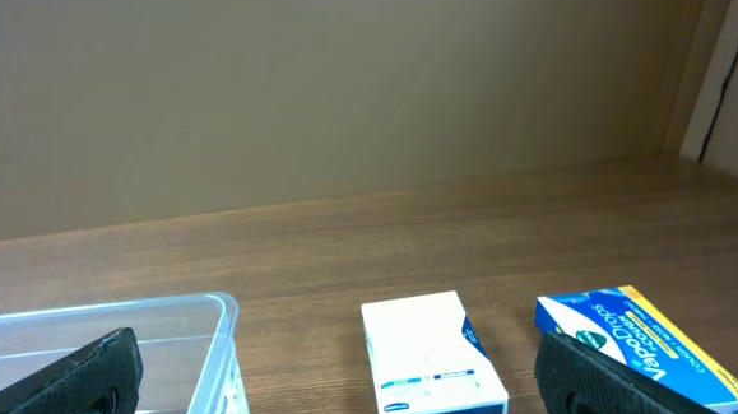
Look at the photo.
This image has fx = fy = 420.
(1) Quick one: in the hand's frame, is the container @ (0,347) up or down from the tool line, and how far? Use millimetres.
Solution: down 136
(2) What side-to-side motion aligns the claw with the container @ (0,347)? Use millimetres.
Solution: left 237
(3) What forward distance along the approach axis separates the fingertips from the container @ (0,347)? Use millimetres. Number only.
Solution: 137
